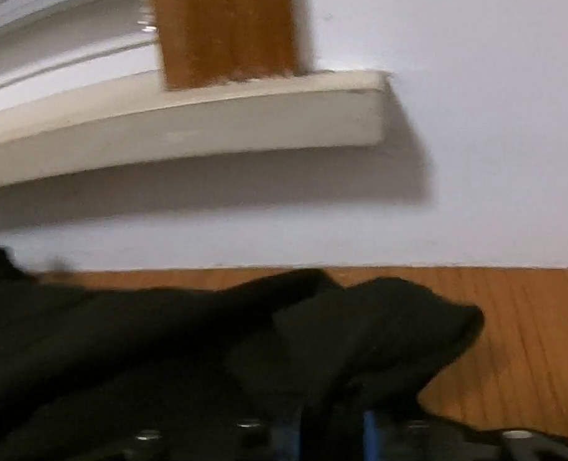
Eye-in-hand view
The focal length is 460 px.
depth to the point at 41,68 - 352 mm.
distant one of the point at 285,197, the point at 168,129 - The point at 285,197.
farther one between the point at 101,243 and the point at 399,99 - The point at 101,243.
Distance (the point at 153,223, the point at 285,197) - 89 mm.
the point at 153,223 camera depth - 292 mm.
